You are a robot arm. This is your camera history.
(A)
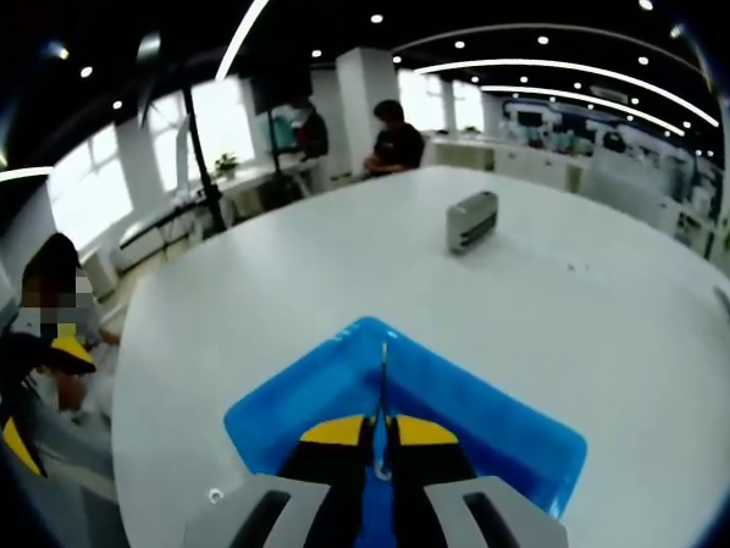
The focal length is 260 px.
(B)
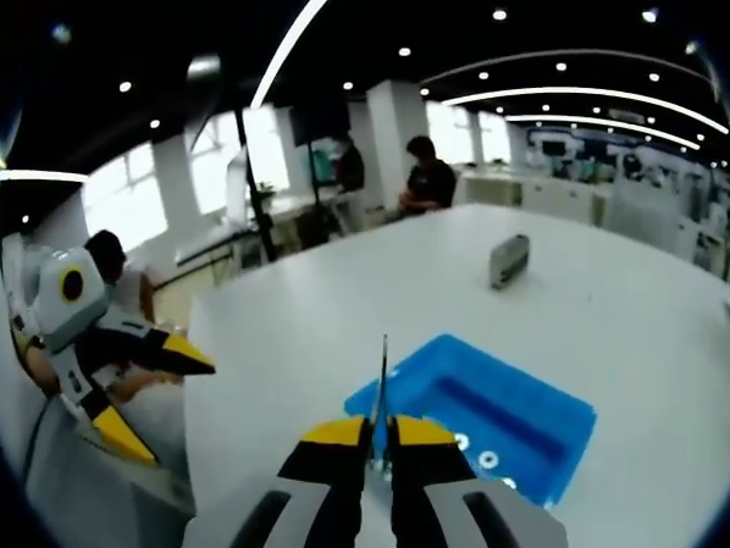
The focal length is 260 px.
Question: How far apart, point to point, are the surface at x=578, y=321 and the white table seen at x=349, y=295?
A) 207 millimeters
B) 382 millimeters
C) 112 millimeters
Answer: B

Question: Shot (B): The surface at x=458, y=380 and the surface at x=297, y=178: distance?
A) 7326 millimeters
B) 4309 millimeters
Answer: B

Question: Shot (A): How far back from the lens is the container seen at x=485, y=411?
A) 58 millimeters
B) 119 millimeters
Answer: B

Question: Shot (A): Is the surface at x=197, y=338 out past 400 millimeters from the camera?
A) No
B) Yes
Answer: A

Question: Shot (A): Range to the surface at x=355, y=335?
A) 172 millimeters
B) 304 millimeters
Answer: A

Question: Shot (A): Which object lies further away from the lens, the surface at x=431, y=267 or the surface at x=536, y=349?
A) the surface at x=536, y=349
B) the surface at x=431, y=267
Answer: B

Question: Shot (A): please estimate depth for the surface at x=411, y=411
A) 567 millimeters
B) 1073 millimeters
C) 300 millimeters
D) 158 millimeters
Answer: D

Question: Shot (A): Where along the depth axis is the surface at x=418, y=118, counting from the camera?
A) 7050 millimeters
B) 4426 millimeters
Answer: B

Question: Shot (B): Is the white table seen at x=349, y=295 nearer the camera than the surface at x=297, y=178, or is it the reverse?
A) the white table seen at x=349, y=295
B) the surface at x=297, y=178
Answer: A

